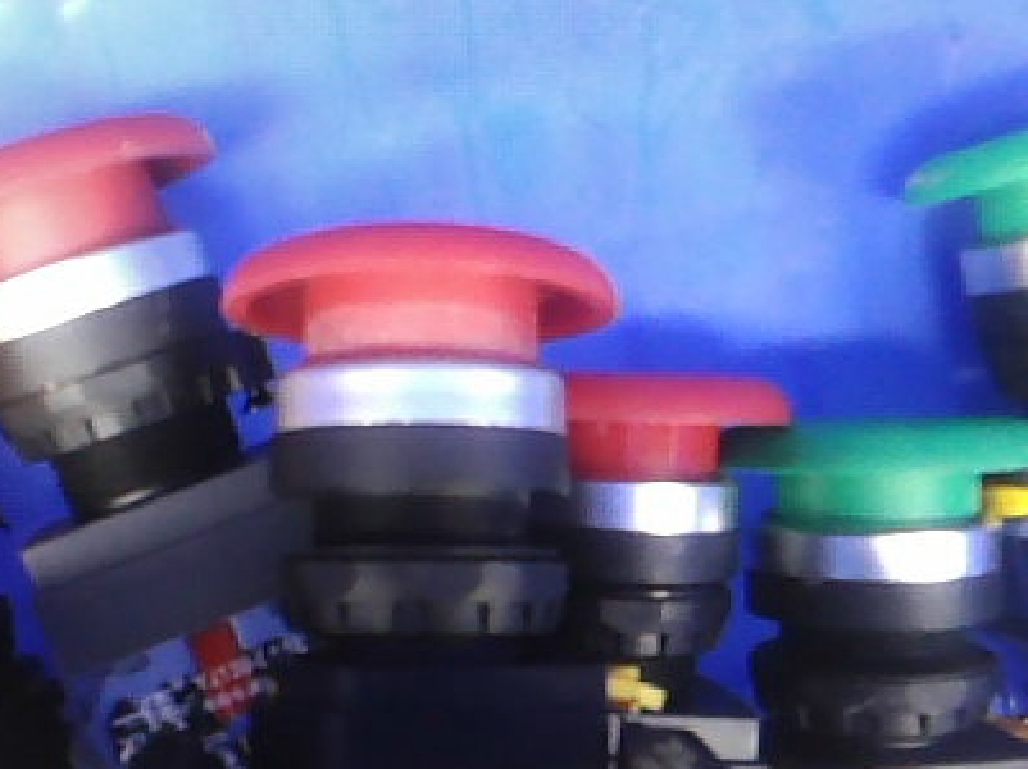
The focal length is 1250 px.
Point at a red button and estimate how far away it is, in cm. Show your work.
Location: (62, 193)
Edges: (24, 142), (59, 257)
Apparent size = √((59 - 24)² + (257 - 142)²) = 120 px
Actual size ≈ 1.2 cm
Depth = focal length · actual size / apparent size = 1250 · 1.2 / 120 = 12.5 cm
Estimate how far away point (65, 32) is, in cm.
15.6
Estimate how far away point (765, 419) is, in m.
0.139
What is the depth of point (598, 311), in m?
0.123
